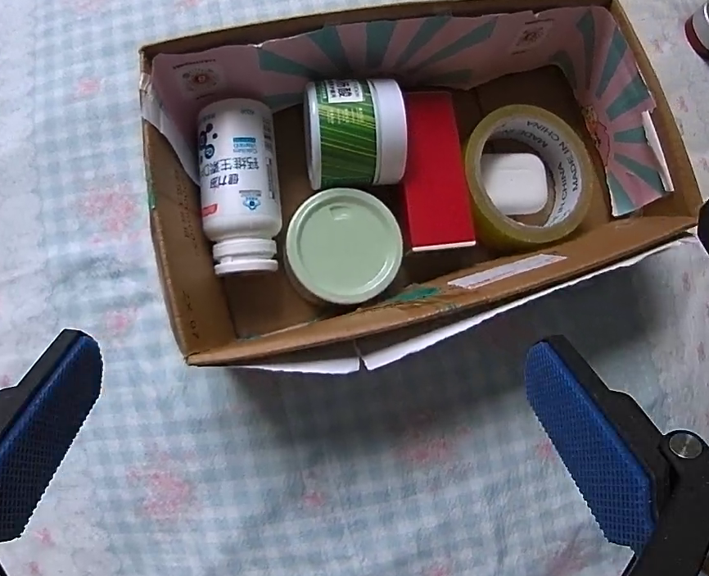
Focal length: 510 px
### the surface at 563,272 further from lens than the surface at 664,50
(A) No
(B) Yes
A

### How far from the camera would you say the surface at 525,257 is?
(A) 30.3 cm
(B) 15.5 cm
(C) 59.2 cm
A

### Estimate the camera's range to the surface at 256,111.
(A) 8.8 cm
(B) 16.0 cm
(C) 28.8 cm
C

### depth of the surface at 479,230
(A) 18.8 cm
(B) 31.8 cm
B

